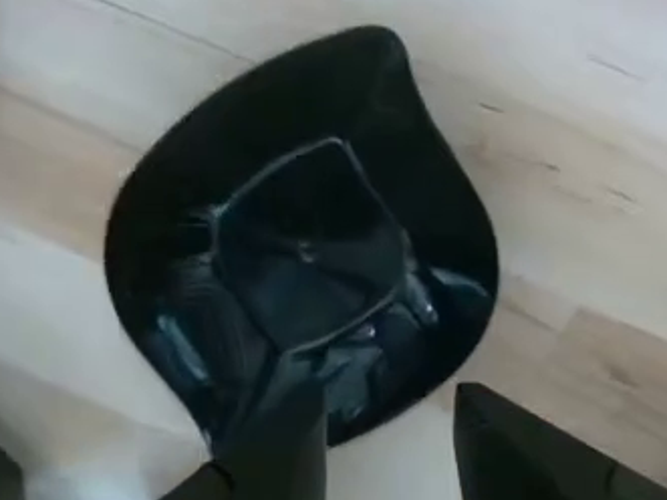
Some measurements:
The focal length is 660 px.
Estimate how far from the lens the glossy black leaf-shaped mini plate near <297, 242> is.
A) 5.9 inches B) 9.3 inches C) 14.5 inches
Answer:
A)
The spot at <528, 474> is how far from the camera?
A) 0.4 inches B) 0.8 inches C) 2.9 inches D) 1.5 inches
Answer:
C)
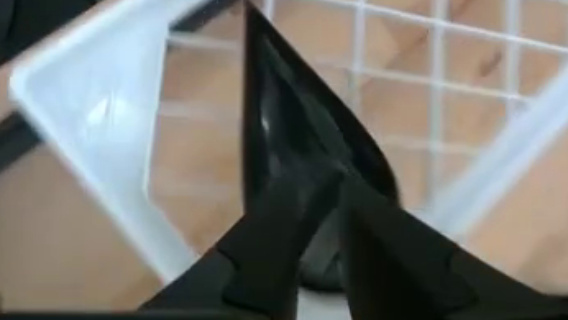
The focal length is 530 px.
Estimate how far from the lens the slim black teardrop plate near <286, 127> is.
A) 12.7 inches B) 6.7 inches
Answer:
B)
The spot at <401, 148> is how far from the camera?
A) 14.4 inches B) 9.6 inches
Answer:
A)
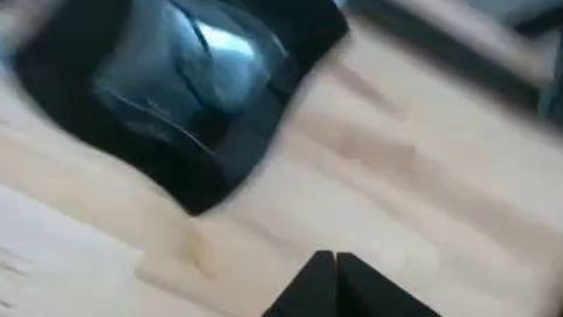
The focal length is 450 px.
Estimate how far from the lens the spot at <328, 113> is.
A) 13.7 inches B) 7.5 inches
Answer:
A)
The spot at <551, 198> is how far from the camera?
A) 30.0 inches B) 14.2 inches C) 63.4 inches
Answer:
B)
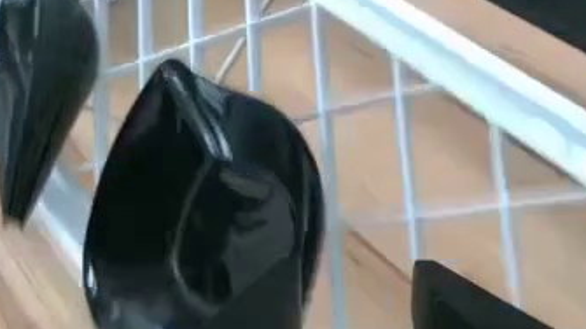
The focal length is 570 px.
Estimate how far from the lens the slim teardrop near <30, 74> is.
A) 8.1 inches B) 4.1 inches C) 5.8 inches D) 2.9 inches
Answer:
A)
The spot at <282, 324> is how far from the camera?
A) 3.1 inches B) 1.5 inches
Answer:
A)
